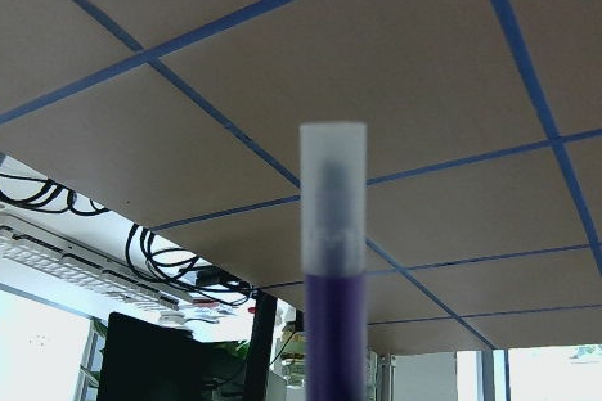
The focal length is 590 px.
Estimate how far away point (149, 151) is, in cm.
56.9
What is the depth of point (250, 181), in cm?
61.0
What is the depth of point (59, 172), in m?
0.62
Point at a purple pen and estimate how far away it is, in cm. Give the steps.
Pixel: (332, 144)
Edge pixels: (308, 341), (366, 340)
Span in pixels = √((366 - 308)² + (341 - 340)²) = 58 px
Physical span ≈ 1.5 cm
Depth = focal length × physical span / span in pixels = 590 × 1.5 / 58 = 15.3 cm
